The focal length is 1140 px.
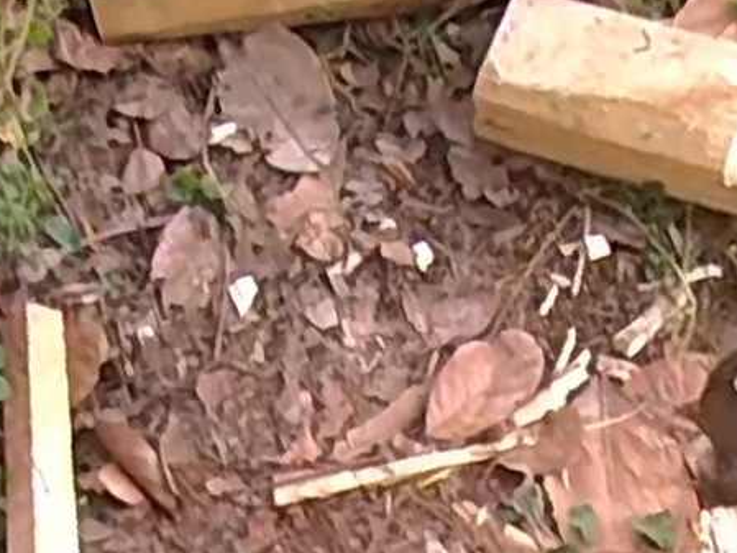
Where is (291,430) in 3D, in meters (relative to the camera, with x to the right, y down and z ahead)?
(-0.049, 0.100, 0.742)

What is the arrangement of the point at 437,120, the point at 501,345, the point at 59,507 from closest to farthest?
the point at 59,507 → the point at 501,345 → the point at 437,120

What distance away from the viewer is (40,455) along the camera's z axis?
0.700 m

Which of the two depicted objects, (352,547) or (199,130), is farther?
(199,130)

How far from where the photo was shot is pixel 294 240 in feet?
2.621

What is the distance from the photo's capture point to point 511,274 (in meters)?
0.782

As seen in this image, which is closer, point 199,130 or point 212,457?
point 212,457

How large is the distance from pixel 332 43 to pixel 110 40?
168 mm

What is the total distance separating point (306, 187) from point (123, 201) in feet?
0.432

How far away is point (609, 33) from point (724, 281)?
0.188 m

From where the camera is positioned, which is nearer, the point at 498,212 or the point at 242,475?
the point at 242,475

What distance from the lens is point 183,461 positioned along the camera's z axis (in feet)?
2.423

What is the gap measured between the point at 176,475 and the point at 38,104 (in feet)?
1.023

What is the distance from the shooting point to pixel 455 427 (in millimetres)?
726

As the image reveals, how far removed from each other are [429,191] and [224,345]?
18.3 cm

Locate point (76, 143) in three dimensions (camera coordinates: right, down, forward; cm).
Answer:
(-21.5, -9.8, 86.1)

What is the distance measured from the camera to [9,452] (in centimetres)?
70.7

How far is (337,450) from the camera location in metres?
0.729

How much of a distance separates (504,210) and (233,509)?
27.8 centimetres

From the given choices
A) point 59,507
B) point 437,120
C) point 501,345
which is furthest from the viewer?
point 437,120

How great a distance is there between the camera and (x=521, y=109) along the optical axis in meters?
0.772

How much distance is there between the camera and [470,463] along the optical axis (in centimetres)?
71.7

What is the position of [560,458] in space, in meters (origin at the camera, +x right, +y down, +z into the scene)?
(0.121, 0.114, 0.708)
